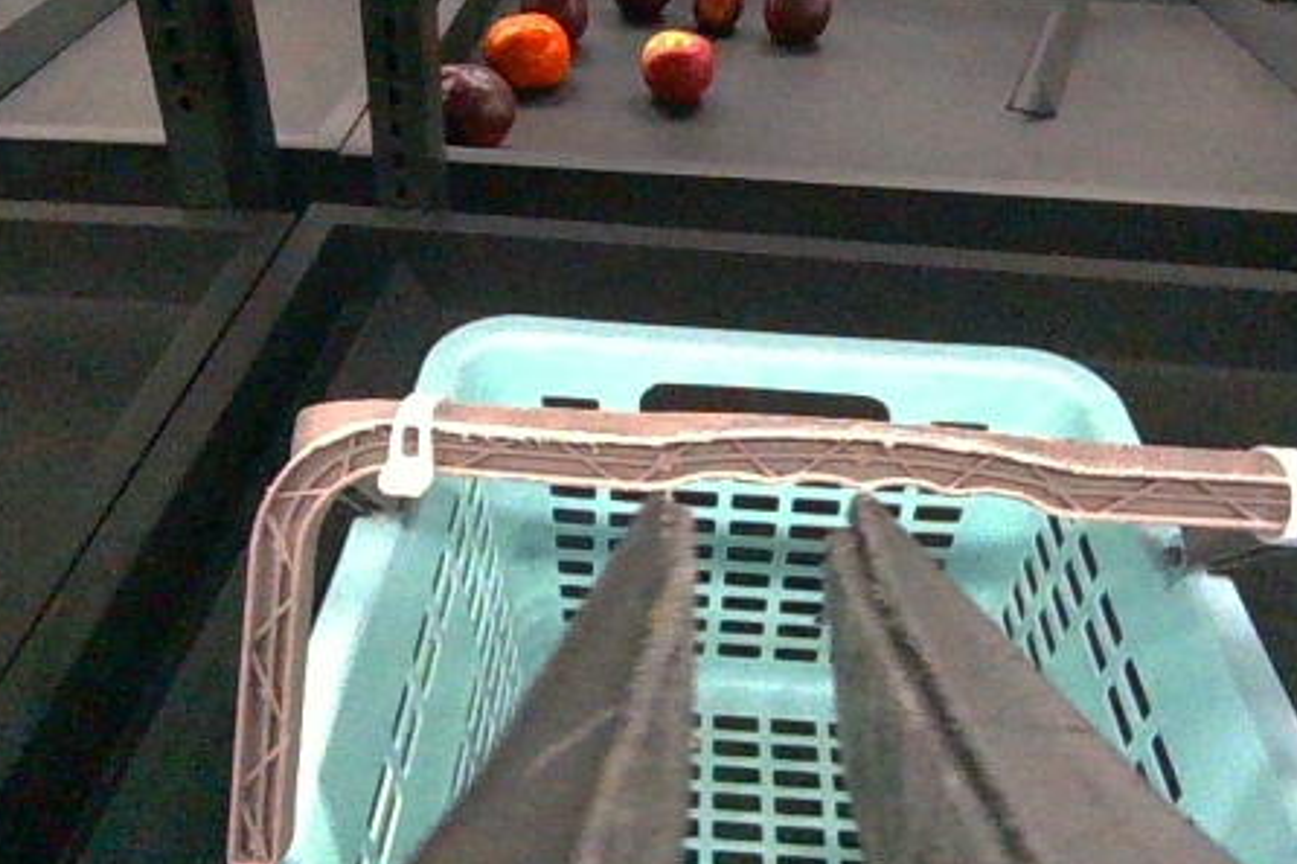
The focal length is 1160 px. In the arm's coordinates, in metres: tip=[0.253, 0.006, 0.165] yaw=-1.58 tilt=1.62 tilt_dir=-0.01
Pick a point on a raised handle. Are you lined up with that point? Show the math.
Raised handle: at (943, 464)
Spot straight below the gripper: below the image
Error right in the image ≈ 0.061 m
Error up in the image ≈ 0.133 m
Image right, in the arm's axes = (cos(yaw), sin(yaw)) = (cos(-1.58), sin(-1.58)) = (-0.009, -1.000)
Image up, in the arm's axes = (-sin(yaw), cos(yaw)) = (1.000, -0.009)
Move = error right * image right + error up * image up = 0.061 * (-0.009, -1.000) + 0.133 * (1.000, -0.009) = (0.132, -0.062) m
New position = tip + move = (0.253, 0.006) + (0.132, -0.062) = (0.385, -0.056) m
Length of the move = sqrt(0.132^2 + (-0.062)^2) = 0.146 m
Lined up (within 0.02 m)? 0.146 >= 0.02, so no
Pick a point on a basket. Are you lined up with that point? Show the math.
Basket: at (740, 359)
Spot straight below the gripper: below the image
Error right in the image ≈ 0.035 m
Error up in the image ≈ 0.332 m
Image right, in the arm's axes = (cos(yaw), sin(yaw)) = (cos(-1.58), sin(-1.58)) = (-0.009, -1.000)
Image up, in the arm's axes = (-sin(yaw), cos(yaw)) = (1.000, -0.009)
Move = error right * image right + error up * image up = 0.035 * (-0.009, -1.000) + 0.332 * (1.000, -0.009) = (0.332, -0.038) m
New position = tip + move = (0.253, 0.006) + (0.332, -0.038) = (0.585, -0.032) m
Length of the move = sqrt(0.332^2 + (-0.038)^2) = 0.334 m
Lined up (within 0.02 m)? 0.334 >= 0.02, so no
